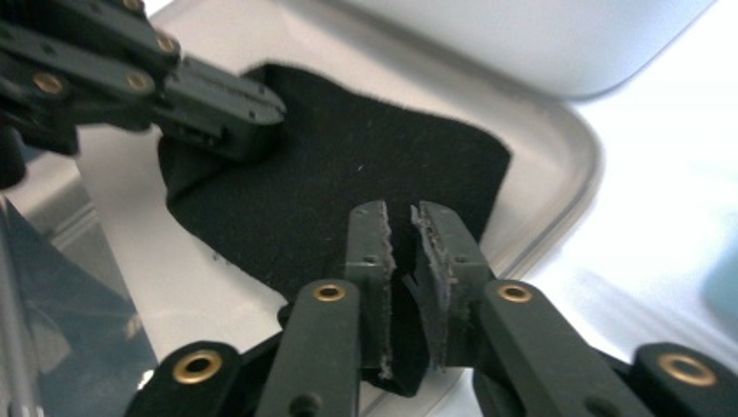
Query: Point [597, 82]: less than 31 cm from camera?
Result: Yes.
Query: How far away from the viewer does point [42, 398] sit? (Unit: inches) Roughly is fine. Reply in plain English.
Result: In this image, the depth of point [42, 398] is roughly 6 in.
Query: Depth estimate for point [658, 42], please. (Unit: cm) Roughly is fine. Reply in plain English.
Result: In this image, the depth of point [658, 42] is roughly 14 cm.
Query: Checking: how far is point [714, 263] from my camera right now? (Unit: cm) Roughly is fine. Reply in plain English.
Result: From the lens, point [714, 263] is about 11 cm away.
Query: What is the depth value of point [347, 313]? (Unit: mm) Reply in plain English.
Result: In this image, the depth of point [347, 313] is roughly 61 mm.
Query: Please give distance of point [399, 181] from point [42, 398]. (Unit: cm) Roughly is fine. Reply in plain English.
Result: A straight line from point [399, 181] to point [42, 398] would be 16 cm long.
